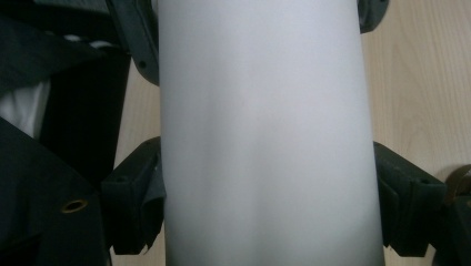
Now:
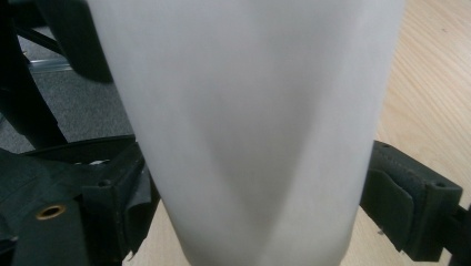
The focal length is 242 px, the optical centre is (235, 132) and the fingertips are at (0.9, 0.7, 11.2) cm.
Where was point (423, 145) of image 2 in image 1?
[416, 113]
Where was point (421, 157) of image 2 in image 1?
[412, 124]
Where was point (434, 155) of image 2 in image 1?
[423, 124]
